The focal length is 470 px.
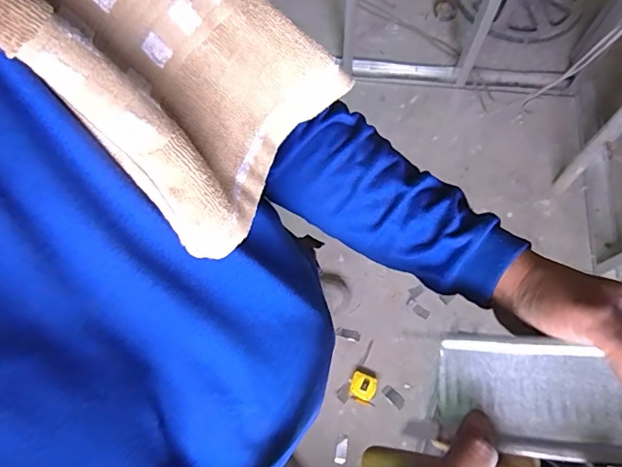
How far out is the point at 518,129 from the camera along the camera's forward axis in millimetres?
1594

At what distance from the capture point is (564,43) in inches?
64.70

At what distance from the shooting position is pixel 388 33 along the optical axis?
1.708 meters

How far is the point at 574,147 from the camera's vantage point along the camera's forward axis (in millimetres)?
1572

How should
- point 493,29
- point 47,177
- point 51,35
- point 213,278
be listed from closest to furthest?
point 51,35 < point 47,177 < point 213,278 < point 493,29

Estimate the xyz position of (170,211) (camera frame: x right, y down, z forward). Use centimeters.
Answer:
(-6.6, -1.0, 22.1)

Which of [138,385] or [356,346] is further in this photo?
[356,346]

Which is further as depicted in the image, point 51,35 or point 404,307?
point 404,307

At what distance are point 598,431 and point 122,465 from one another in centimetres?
27.6

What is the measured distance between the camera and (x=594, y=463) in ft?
0.960

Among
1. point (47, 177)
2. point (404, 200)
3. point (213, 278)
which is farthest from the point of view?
point (404, 200)

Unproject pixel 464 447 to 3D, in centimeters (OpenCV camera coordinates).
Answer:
(9.3, 12.9, 28.3)

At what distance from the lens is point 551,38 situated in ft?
5.453

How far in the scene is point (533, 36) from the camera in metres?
1.674

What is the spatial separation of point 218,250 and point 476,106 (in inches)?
60.36

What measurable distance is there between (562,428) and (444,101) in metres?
1.491

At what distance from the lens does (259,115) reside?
259 millimetres

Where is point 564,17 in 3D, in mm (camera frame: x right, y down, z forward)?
(898, -764, 1667)

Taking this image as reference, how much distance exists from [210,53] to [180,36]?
16 millimetres

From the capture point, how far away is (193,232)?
0.753 ft

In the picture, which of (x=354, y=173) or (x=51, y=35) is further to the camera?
(x=354, y=173)

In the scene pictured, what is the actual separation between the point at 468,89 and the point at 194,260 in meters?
1.561

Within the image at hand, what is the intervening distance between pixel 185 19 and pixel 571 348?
29.7 cm
